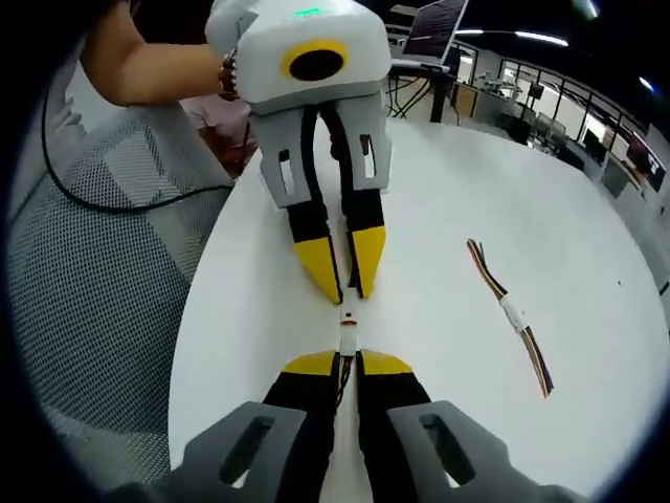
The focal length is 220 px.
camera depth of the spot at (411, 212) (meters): 0.212
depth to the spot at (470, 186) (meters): 0.252
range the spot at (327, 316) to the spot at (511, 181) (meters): 0.360
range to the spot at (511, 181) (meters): 0.276
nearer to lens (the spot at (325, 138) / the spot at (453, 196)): spot at (453, 196)
